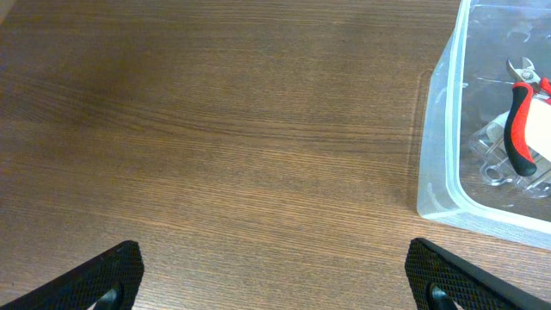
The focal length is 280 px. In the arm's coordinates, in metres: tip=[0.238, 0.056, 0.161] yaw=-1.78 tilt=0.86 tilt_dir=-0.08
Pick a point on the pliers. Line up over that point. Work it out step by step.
Pliers: pixel (519, 120)
Spot straight below the gripper: (300, 264)
Error right in the picture ≈ 0.184 m
Error up in the picture ≈ 0.110 m
Picture right, in the arm's axes = (cos(yaw), sin(yaw)) = (cos(-1.78), sin(-1.78)) = (-0.208, -0.978)
Picture up, in the arm's axes = (-sin(yaw), cos(yaw)) = (0.978, -0.208)
Move = error right × picture right + error up × picture up = 0.184 × (-0.208, -0.978) + 0.110 × (0.978, -0.208) = (0.069, -0.203) m
New position = tip + move = (0.238, 0.056) + (0.069, -0.203) = (0.307, -0.147) m
Distance to move = √(0.069² + (-0.203)²) = 0.214 m
Lined up before the move (within 0.02 m)? 0.214 ≥ 0.02, so no
